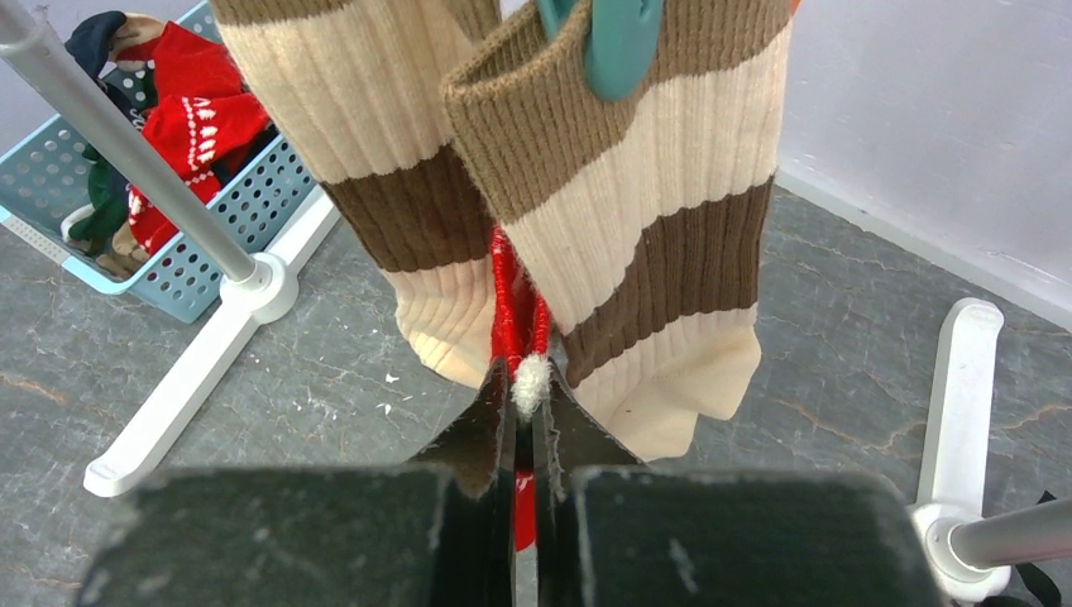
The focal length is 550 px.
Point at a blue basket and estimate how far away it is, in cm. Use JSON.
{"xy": [254, 205], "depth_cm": 47.1}
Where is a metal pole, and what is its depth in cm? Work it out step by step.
Location: (1025, 536)
Edges: (1009, 514), (1016, 563)
Size in pixels = √((1016 − 1009)² + (563 − 514)²) = 49 px
Physical size ≈ 2.5 cm
Depth = focal length × physical size ÷ size in pixels = 550 × 2.5 ÷ 49 = 28.1 cm
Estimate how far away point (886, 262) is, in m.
0.454
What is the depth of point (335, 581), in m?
0.030
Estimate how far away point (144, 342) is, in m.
0.471
